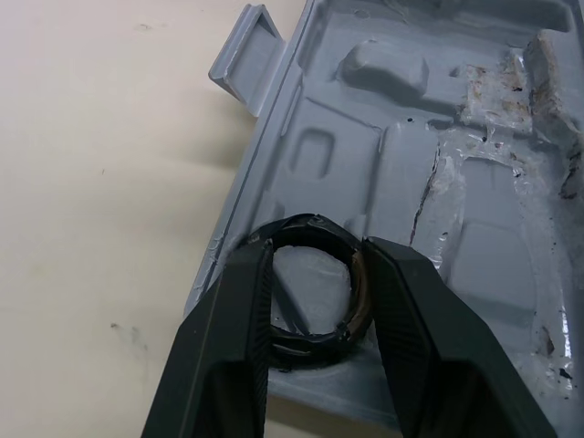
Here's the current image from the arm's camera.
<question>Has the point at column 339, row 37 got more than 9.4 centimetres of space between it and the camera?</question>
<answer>Yes.</answer>
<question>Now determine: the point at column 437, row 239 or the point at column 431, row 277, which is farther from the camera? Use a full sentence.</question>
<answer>Between the point at column 437, row 239 and the point at column 431, row 277, the more distant from the lens is the point at column 437, row 239.</answer>
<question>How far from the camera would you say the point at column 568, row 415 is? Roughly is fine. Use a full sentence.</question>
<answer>Measured from the camera, the point at column 568, row 415 is 10 centimetres away.</answer>
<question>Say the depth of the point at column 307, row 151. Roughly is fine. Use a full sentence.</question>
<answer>The point at column 307, row 151 has a depth from the camera of 13 centimetres.</answer>
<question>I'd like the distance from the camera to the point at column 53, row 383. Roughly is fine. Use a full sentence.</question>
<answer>The z-distance from the camera to the point at column 53, row 383 is 11 centimetres.</answer>
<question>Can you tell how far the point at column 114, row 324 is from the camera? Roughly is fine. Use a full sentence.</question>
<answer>The point at column 114, row 324 is at a depth of 12 centimetres.</answer>
